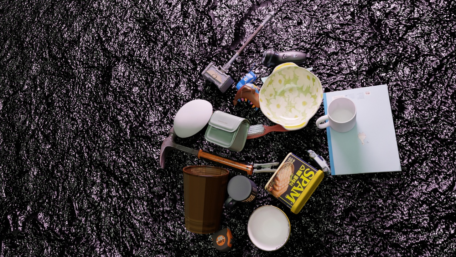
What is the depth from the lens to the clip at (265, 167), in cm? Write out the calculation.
Edge pixels: (253, 165), (278, 164)
True size across the view ≈ 7.7 cm
Size in pixels = √((278 − 253)² + (165 − 164)²) = 25 px
Focal length ≈ 330 px
Depth = focal length × true size ÷ size in pixels = 330 × 7.7 ÷ 25 = 101.6 cm
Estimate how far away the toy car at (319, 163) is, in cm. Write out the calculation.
Edge pixels: (308, 150), (330, 173)
True size across the view ≈ 9.1 cm
Size in pixels = √((330 − 308)² + (173 − 150)²) = 32 px
Depth = focal length × true size ÷ size in pixels = 330 × 9.1 ÷ 32 = 93.8 cm
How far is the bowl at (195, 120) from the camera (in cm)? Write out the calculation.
Edge pixels: (174, 132), (210, 102)
True size across the view ≈ 14.8 cm
Size in pixels = √((210 − 174)² + (132 − 102)²) = 47 px
Depth = focal length × true size ÷ size in pixels = 330 × 14.8 ÷ 47 = 103.9 cm
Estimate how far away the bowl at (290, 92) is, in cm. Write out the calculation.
Edge pixels: (306, 68), (273, 122)
True size across the view ≈ 19.1 cm
Size in pixels = √((306 − 273)² + (122 − 68)²) = 63 px
Depth = focal length × true size ÷ size in pixels = 330 × 19.1 ÷ 63 = 100.0 cm
